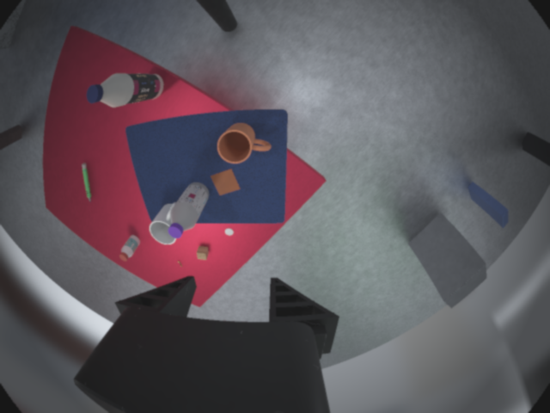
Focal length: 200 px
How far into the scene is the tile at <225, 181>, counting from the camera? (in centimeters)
Maybe 48.9 cm.
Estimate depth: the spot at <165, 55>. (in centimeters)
Approximately 78.2 cm.
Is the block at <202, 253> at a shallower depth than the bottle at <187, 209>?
No
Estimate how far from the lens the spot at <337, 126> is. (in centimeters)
About 104.3 cm from the camera.
